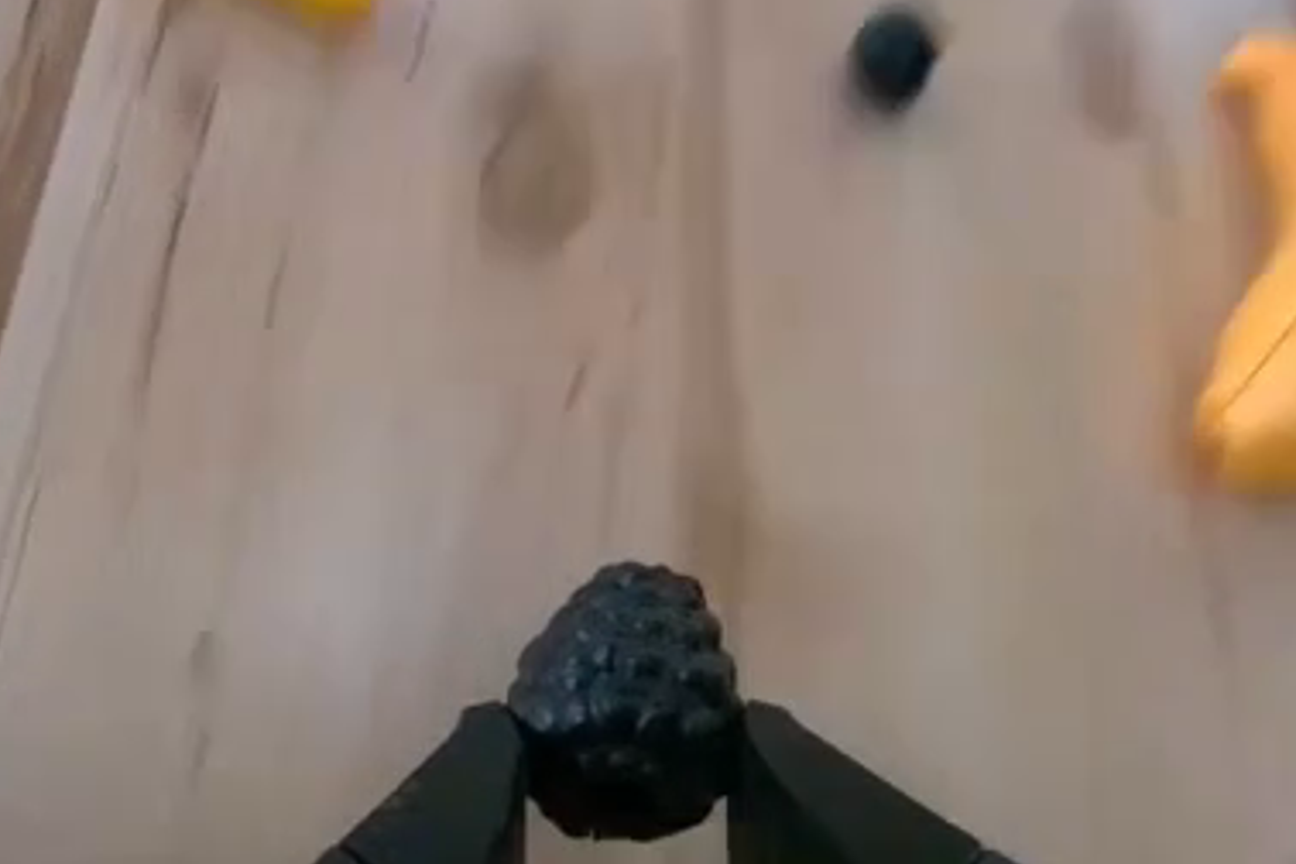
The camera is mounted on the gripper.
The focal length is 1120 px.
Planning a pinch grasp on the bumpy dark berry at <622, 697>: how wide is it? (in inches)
Approx. 0.8 inches
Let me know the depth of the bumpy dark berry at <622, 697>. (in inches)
Approx. 4.0 inches
